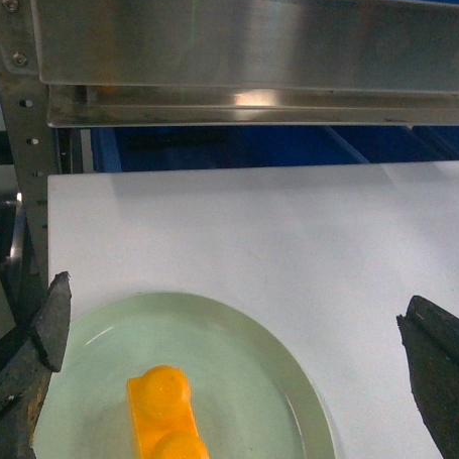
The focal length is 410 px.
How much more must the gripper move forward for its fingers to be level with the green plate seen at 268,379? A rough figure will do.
10 centimeters from the fingertips.

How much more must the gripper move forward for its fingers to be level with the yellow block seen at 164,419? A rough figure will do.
5 centimeters from the fingertips.

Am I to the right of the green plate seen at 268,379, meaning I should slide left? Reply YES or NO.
NO

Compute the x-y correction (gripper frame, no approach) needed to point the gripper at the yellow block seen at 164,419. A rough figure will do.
It's 3 centimeters to the left and 11 centimeters down in the gripper's frame.

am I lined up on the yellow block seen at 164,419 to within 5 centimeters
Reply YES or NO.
NO

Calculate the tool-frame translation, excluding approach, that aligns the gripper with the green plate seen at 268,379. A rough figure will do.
To center the green plate seen at 268,379 on the tool axis, the gripper moves 4 centimeters to the right and 15 centimeters down.

